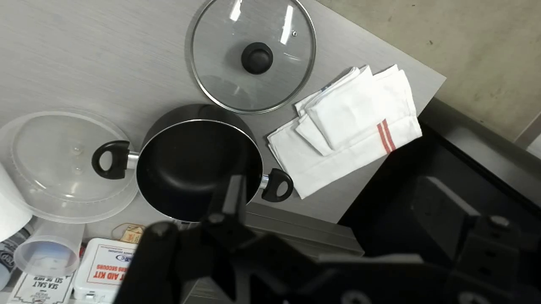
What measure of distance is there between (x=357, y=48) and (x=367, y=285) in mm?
621

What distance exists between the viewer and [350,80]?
65.7cm

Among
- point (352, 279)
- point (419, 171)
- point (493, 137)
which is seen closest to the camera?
point (352, 279)

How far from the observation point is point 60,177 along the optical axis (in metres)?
0.65

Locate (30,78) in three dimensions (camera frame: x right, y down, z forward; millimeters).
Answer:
(-424, -132, 548)

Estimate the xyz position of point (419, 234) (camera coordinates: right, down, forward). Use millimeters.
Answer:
(332, 183, 693)

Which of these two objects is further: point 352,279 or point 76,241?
point 76,241

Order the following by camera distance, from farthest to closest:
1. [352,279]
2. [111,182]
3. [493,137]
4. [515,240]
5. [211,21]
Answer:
[111,182], [493,137], [211,21], [515,240], [352,279]

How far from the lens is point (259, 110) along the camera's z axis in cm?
66.2

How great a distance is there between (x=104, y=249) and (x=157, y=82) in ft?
1.44

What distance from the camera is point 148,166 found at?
629 millimetres

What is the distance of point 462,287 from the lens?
7.6 cm

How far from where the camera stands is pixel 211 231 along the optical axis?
109mm

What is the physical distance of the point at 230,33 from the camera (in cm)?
57.4

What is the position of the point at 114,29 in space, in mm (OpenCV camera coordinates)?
(-270, -213, 535)

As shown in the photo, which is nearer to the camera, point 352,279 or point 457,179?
point 352,279

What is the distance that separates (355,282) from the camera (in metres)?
0.08

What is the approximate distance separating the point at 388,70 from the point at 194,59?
40.2 cm

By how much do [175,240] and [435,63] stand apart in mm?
1688

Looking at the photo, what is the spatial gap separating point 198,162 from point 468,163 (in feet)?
1.85

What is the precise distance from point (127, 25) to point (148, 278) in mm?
560

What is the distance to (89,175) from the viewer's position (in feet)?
2.18

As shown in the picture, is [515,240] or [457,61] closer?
[515,240]
